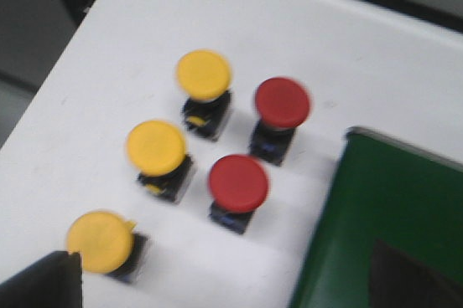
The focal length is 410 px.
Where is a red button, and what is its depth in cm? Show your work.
Pixel: (237, 182)
Opposite edges: (208, 184), (267, 184)
Size in the image = 267 - 208 = 59 px
Actual size ≈ 3.6 cm
Depth = focal length × actual size / size in the image = 410 × 3.6 / 59 = 25.0 cm
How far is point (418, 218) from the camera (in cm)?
24.7
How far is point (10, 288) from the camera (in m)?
0.076
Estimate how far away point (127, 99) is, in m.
0.348
